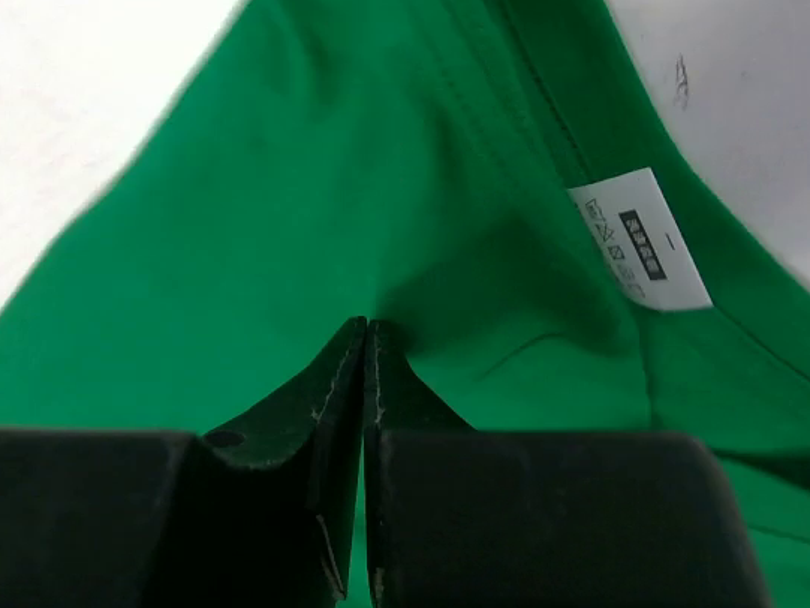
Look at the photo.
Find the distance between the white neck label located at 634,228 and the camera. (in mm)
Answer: 129 mm
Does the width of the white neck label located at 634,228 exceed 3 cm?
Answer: No
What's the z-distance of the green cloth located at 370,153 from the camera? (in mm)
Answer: 145 mm
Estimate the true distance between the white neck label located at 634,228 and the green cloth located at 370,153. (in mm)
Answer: 64 mm
